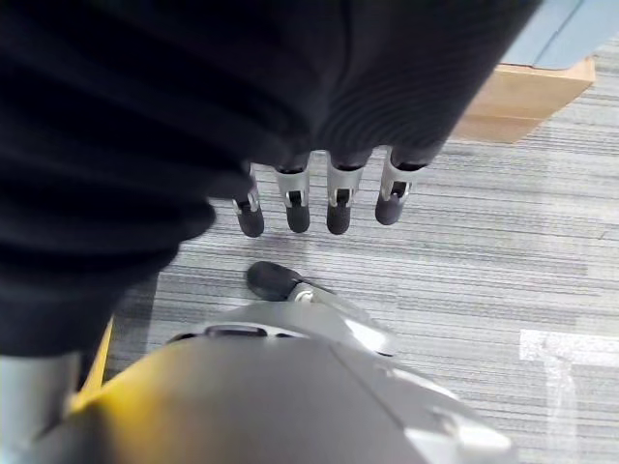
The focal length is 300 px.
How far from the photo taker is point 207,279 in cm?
60.3

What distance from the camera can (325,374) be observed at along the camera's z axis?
13.1cm

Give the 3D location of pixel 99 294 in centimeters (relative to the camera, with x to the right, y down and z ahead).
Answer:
(-4.2, 1.0, 6.5)

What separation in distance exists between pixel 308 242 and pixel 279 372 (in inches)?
18.99

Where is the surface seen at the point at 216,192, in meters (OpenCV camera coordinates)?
(-0.020, -0.014, 0.079)

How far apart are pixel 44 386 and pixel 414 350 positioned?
1.922ft

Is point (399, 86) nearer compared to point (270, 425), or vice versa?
point (399, 86)

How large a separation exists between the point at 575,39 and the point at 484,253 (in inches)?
13.47

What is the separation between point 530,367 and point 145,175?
28.20 inches

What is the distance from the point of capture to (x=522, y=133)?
22.21 inches

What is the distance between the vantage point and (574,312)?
0.567 m

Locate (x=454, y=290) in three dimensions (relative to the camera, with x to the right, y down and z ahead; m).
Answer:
(0.297, 0.082, 0.573)

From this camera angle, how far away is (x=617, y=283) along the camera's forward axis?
570 mm

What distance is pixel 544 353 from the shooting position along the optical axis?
1.839 ft

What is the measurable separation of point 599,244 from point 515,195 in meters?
0.180

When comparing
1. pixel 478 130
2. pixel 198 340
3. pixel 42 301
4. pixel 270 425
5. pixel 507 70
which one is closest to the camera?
pixel 42 301

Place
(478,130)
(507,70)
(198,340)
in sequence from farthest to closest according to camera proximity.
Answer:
1. (478,130)
2. (507,70)
3. (198,340)

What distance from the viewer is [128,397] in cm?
7.9

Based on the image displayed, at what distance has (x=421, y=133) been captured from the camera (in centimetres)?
8.9

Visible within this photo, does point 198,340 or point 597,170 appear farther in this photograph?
point 597,170

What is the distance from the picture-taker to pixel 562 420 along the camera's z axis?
21.52 inches

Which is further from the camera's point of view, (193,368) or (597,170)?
(597,170)
